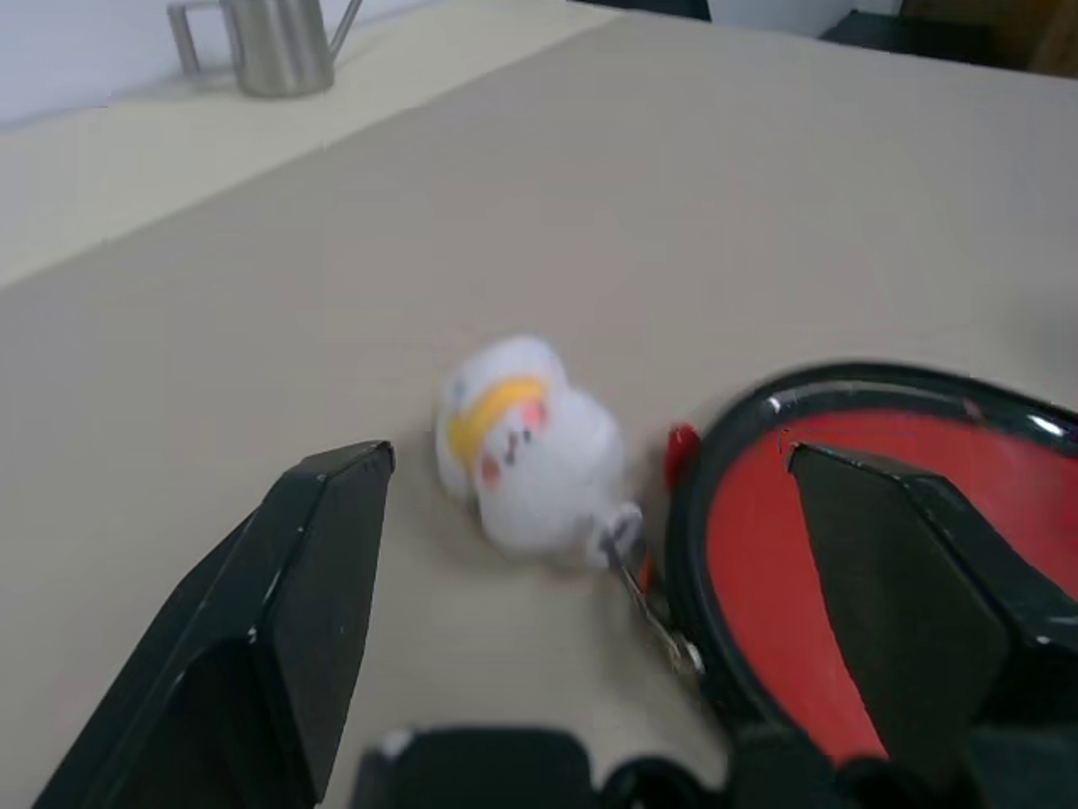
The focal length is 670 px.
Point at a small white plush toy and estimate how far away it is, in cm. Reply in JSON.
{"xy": [529, 447], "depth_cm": 17.8}
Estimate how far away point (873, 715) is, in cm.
7.8
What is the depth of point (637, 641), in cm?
18.7
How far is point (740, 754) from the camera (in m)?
0.053
